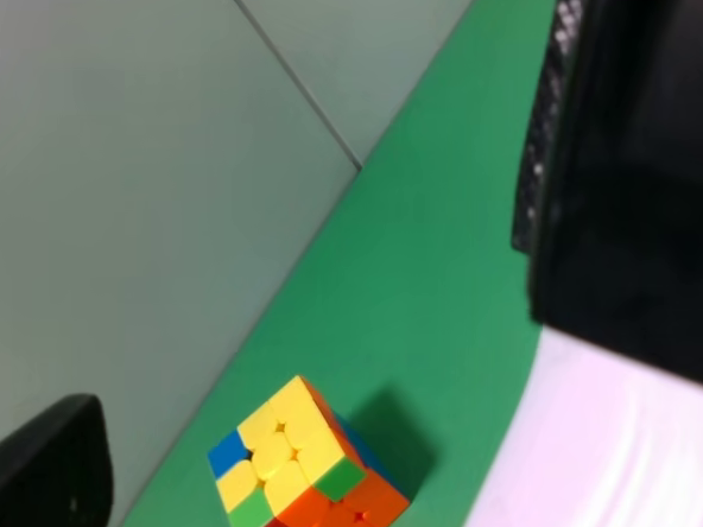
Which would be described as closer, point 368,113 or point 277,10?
point 277,10

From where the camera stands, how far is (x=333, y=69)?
0.467 metres

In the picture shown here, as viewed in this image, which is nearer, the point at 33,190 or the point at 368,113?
the point at 33,190

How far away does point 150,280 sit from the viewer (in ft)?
1.360

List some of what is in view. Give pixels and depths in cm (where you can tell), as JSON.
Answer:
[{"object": "multicoloured puzzle cube", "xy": [306, 472], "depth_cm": 29.4}, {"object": "bottle", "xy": [602, 449]}]

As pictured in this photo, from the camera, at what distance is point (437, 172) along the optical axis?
1.541 feet

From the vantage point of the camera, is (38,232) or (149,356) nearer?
(38,232)

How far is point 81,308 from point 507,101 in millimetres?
293

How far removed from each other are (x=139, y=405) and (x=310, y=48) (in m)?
0.241

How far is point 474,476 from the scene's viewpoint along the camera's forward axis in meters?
0.326

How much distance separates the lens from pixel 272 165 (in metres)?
0.450

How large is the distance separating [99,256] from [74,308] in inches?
1.19

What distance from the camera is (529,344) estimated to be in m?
0.353

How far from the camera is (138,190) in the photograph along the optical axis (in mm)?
391

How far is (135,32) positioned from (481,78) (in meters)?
0.246

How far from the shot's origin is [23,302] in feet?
1.213

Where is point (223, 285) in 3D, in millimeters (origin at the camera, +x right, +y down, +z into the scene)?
(-80, 14, 451)

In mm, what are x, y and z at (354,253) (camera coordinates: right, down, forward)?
(2, -7, 465)
